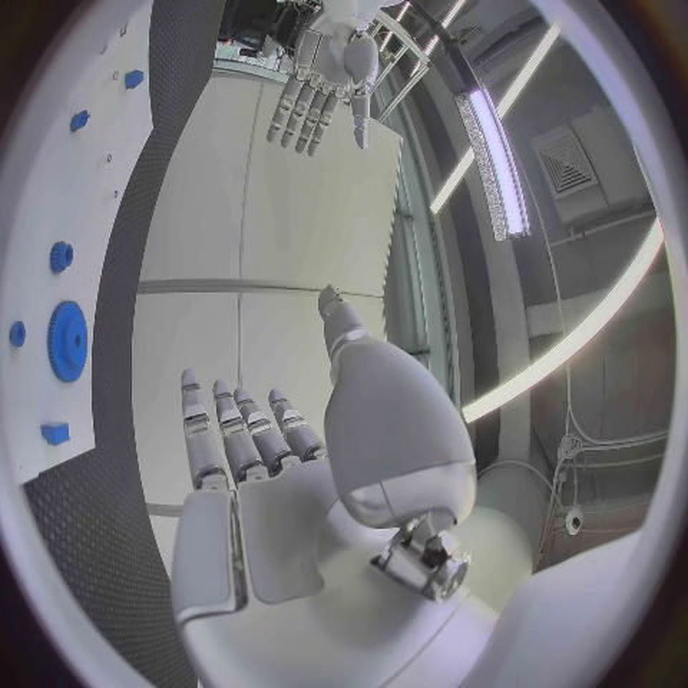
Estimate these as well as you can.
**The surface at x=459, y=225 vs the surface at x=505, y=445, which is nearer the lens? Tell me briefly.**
Pretty sure it's the surface at x=505, y=445.

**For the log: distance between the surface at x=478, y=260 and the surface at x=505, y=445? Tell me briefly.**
It comes to 1.69 metres.

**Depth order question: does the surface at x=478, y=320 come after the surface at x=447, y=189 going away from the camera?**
yes

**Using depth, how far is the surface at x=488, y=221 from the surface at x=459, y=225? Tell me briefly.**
Approximately 0.35 metres.

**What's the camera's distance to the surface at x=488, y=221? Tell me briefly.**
Around 1.61 metres.

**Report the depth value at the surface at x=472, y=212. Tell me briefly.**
Close to 1.76 metres.

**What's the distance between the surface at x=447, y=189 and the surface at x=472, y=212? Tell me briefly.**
My estimate is 0.91 metres.

